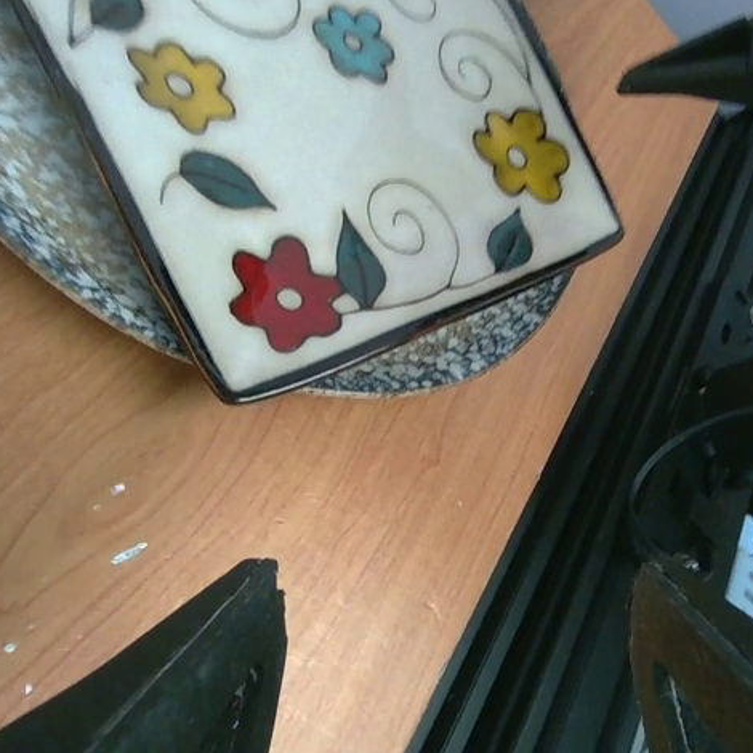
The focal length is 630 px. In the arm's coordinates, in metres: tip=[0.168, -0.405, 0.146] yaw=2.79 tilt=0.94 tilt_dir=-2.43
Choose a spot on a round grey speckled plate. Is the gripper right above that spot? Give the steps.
Round grey speckled plate: at (15, 157)
Where the gripper would land: (229, 599)
Error right in the image ≈ -0.082 m
Error up in the image ≈ 0.123 m
Image right, in the arm's axes = (cos(yaw), sin(yaw)) = (cos(2.79), sin(2.79)) = (-0.939, 0.344)
Image up, in the arm's axes = (-sin(yaw), cos(yaw)) = (-0.344, -0.939)
Move = error right × image right + error up × image up = -0.082 × (-0.939, 0.344) + 0.123 × (-0.344, -0.939) = (0.035, -0.144) m
Target = tip + move = (0.168, -0.405) + (0.035, -0.144) = (0.203, -0.549) m
Length of the move = √(0.035² + (-0.144)²) = 0.148 m
Lined up (within 0.02 m)? 0.148 ≥ 0.02, so no
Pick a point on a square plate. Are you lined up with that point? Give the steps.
Square plate: at (343, 170)
Where the gripper would land: (229, 599)
Error right in the image ≈ 0.016 m
Error up in the image ≈ 0.153 m
Image right, in the arm's axes = (cos(yaw), sin(yaw)) = (cos(2.79), sin(2.79)) = (-0.939, 0.344)
Image up, in the arm's axes = (-sin(yaw), cos(yaw)) = (-0.344, -0.939)
Move = error right × image right + error up × image up = 0.016 × (-0.939, 0.344) + 0.153 × (-0.344, -0.939) = (-0.068, -0.138) m
Target = tip + move = (0.168, -0.405) + (-0.068, -0.138) = (0.100, -0.543) m
Length of the move = √((-0.068)² + (-0.138)²) = 0.154 m
Lined up (within 0.02 m)? 0.154 ≥ 0.02, so no
